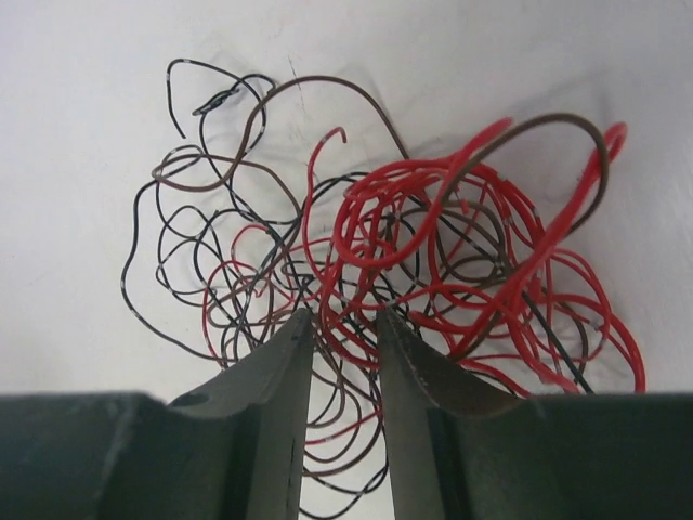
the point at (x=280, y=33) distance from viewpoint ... 0.218 m.
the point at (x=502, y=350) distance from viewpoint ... 0.190 m.
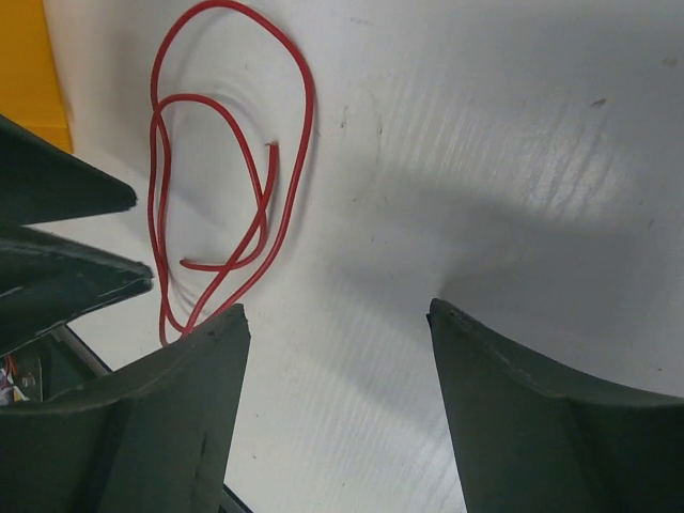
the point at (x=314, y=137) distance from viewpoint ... 0.180 m.
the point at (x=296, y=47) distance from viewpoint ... 0.176 m.
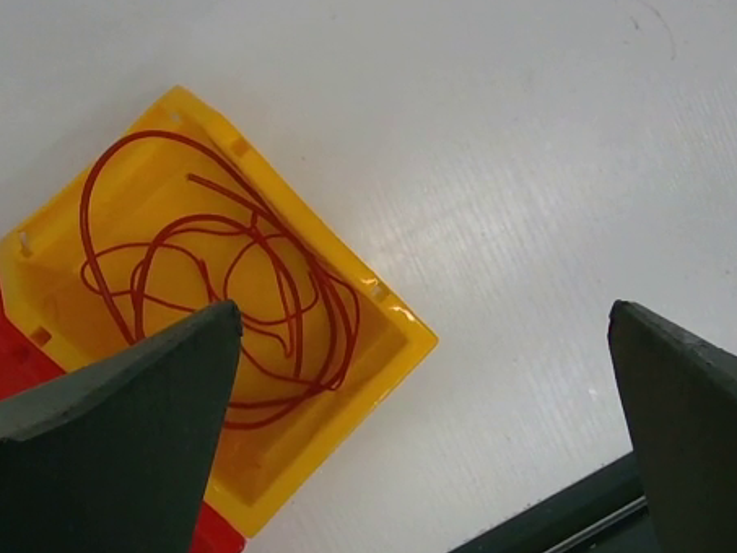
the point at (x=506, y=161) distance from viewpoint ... 0.365 m.
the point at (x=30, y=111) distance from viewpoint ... 0.352 m.
